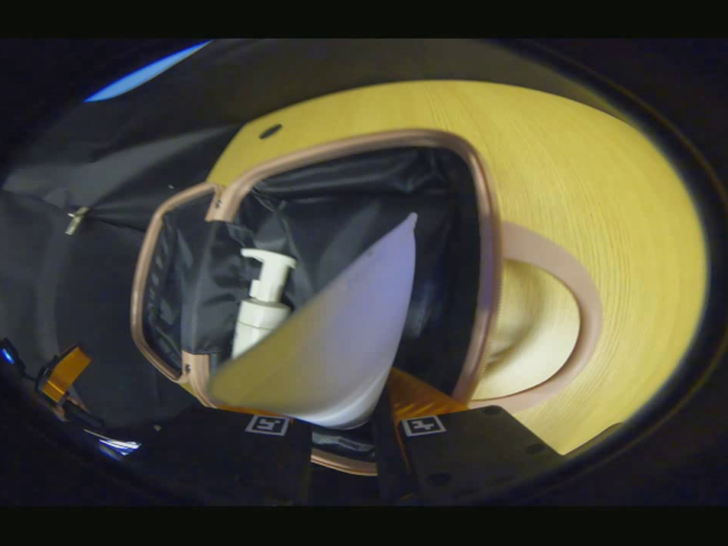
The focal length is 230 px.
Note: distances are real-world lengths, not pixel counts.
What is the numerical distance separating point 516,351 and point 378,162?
0.784 feet

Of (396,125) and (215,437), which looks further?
(396,125)

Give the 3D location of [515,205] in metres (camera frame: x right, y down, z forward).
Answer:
(0.154, -0.081, 0.180)

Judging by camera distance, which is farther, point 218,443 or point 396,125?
point 396,125

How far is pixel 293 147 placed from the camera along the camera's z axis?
0.30 meters

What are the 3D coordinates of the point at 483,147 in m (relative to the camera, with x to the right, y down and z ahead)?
(0.147, -0.172, 0.198)

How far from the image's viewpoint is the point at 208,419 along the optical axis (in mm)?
54

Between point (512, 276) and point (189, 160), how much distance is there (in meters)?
0.65

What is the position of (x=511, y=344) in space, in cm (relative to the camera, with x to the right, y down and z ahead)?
(13.8, 6.8, 16.7)

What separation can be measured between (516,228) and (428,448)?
0.21m

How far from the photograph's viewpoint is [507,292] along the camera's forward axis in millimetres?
176

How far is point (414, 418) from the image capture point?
0.07m

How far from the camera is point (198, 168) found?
0.40m

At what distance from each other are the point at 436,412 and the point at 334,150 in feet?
0.81

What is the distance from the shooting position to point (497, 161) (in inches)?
7.51

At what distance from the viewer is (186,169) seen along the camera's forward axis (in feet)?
1.22

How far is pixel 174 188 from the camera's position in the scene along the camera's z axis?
388 mm

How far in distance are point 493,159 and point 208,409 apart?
33.0 centimetres

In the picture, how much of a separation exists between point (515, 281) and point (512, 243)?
4.0cm

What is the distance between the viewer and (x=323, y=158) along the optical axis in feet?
0.68
